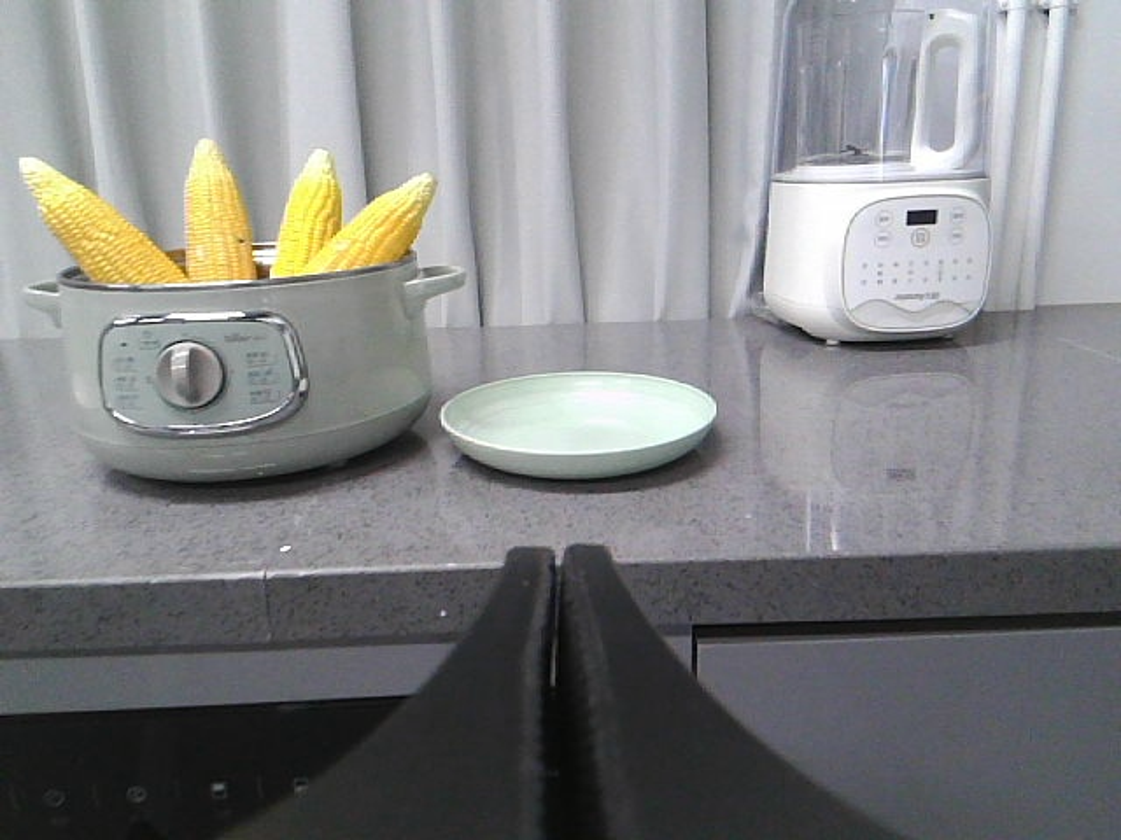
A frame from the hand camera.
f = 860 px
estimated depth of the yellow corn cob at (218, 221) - 67 cm.
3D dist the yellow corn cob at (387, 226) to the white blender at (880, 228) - 49 cm.
